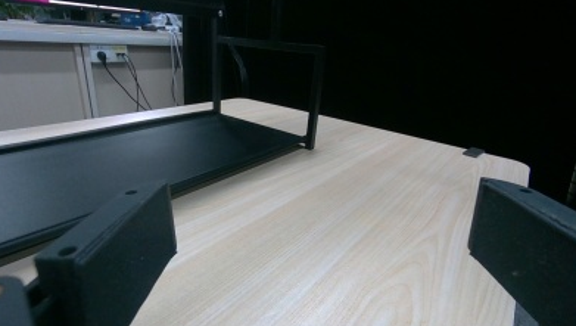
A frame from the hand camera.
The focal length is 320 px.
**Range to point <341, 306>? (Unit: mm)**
194 mm

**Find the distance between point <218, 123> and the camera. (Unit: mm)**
531 mm

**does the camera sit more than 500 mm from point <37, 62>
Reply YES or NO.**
YES

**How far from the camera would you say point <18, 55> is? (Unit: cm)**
128.2 cm

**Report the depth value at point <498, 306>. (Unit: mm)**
200 mm

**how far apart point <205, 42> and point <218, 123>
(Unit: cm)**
108.5 cm

